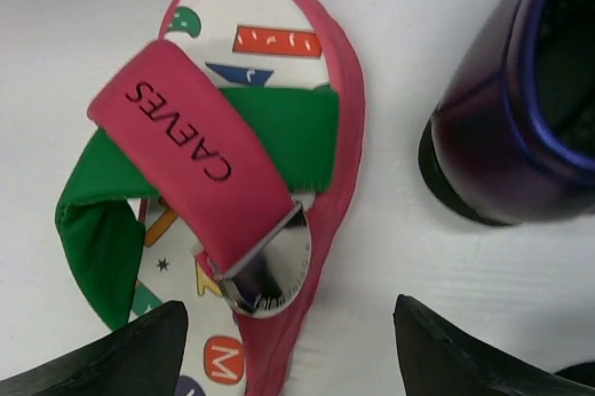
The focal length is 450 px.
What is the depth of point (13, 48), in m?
0.260
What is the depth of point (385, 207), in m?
0.234
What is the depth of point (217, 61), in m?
0.205
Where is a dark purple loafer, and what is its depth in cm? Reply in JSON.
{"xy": [517, 128], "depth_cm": 13.2}
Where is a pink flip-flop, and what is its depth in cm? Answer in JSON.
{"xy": [230, 123], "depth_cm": 16.4}
